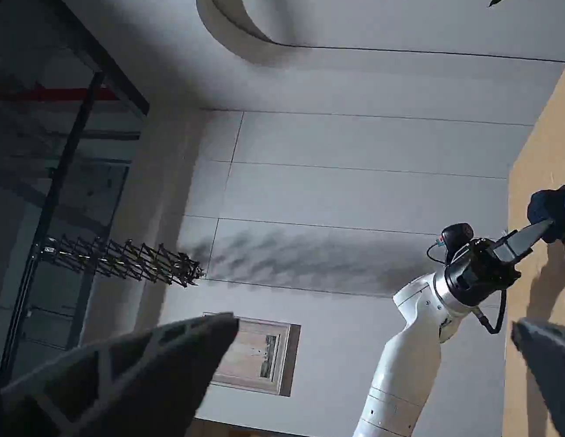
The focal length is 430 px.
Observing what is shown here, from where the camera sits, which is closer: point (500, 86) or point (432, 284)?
point (432, 284)

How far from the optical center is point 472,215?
2.444 meters

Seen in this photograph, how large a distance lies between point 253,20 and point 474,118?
1527 mm

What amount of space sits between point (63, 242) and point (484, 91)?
2.446 metres

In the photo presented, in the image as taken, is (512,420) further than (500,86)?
No

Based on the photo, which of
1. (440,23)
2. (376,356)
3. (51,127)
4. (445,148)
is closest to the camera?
(440,23)

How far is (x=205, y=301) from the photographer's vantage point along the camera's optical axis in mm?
2719

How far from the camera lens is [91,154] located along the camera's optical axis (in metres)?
4.770

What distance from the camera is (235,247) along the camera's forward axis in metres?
2.788

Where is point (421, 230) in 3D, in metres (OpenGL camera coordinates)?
(0.825, -0.080, -2.505)

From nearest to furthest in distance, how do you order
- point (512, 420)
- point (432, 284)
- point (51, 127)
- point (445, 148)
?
point (432, 284)
point (512, 420)
point (445, 148)
point (51, 127)

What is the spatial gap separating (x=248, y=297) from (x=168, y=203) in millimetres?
881

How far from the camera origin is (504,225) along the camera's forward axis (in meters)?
2.369

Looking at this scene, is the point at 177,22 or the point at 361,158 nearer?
the point at 177,22

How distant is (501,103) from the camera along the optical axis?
239.1cm

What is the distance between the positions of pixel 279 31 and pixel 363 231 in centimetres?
132.3

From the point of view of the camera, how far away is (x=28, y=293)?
2360 mm

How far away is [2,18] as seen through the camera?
10.561ft

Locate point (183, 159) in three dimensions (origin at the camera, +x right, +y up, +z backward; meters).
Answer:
(-0.709, 0.408, -3.106)

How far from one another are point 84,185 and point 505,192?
4.236m

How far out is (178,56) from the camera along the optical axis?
2.689 m

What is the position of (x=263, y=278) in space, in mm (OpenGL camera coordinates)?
(-130, -370, -2674)

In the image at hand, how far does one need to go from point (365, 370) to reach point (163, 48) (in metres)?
2.261
